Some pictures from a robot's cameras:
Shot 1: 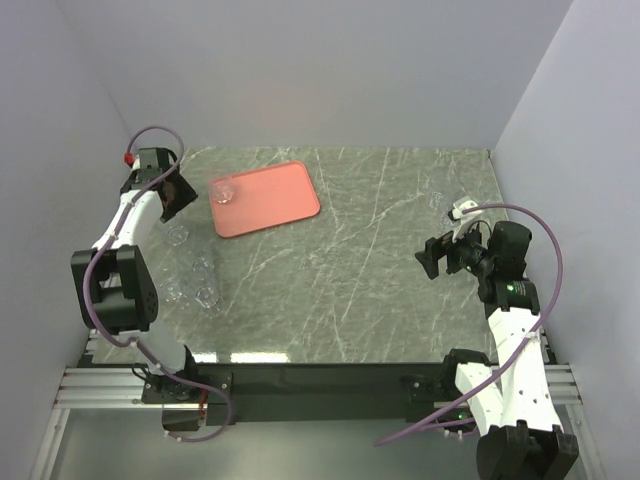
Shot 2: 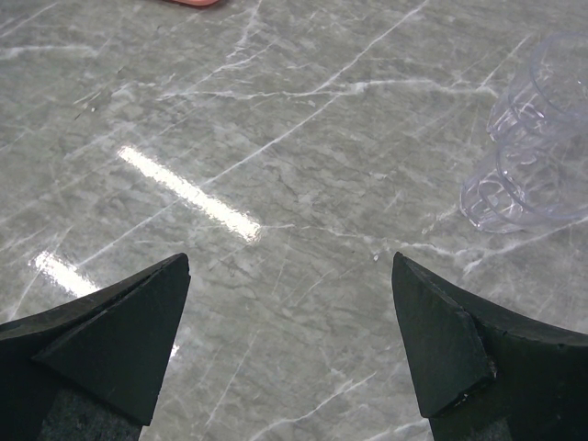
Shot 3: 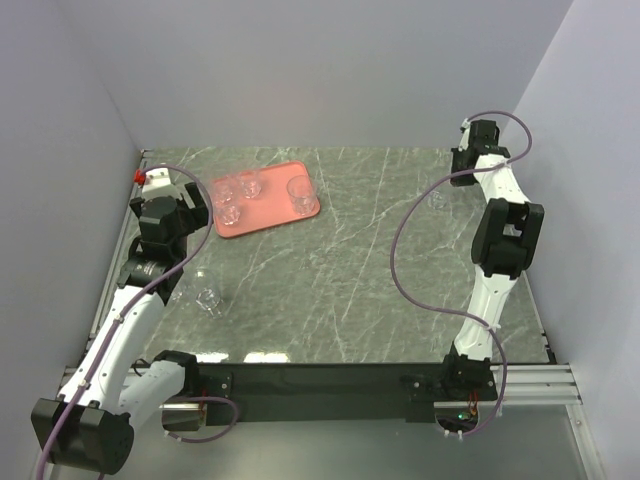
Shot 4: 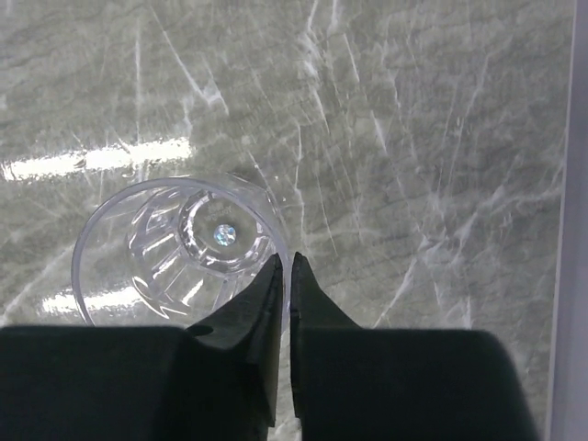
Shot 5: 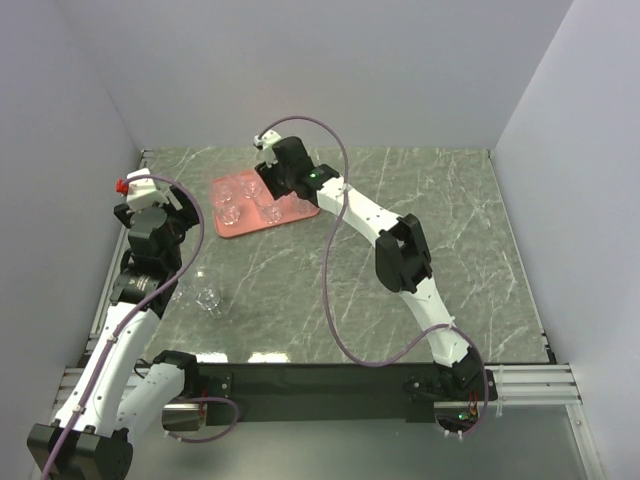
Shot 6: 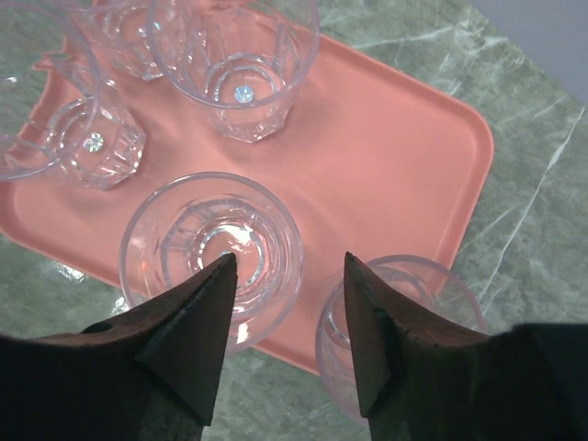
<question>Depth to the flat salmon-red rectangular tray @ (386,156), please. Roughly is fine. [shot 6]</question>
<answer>Its depth is about 11 inches.</answer>
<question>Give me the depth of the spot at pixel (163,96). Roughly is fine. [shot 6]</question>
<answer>Maybe 10 inches.</answer>
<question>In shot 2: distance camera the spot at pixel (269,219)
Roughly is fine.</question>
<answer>Somewhere near 14 inches.</answer>
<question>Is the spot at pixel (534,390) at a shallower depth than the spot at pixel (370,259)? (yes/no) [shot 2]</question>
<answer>Yes</answer>
